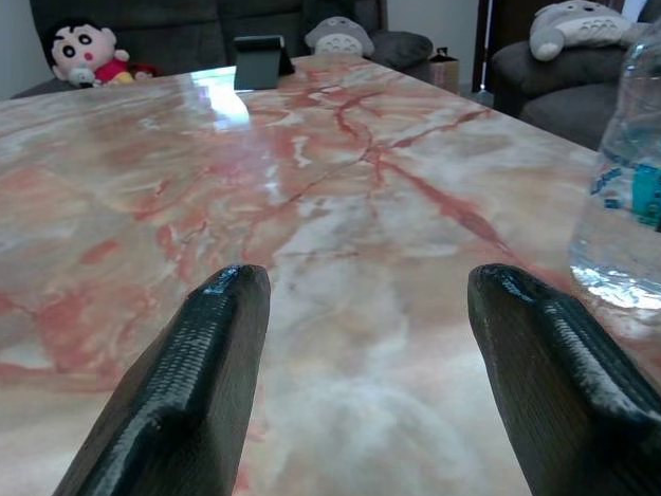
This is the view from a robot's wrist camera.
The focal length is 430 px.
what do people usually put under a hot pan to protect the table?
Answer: a trivet or heat mat
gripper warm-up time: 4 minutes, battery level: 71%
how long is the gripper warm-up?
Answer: the gripper warm-up is 4 minutes.
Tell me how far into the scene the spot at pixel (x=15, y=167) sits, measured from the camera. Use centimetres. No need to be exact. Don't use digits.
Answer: Forty-one centimetres.
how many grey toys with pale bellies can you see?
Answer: two of them
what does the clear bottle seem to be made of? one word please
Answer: plastic
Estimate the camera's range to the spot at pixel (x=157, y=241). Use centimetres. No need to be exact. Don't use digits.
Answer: Twenty-seven centimetres.
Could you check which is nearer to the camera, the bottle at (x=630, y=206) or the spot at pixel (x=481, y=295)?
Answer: The spot at pixel (x=481, y=295).
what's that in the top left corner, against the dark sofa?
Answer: it's a doll of a cartoon kid with black hair and a red top.
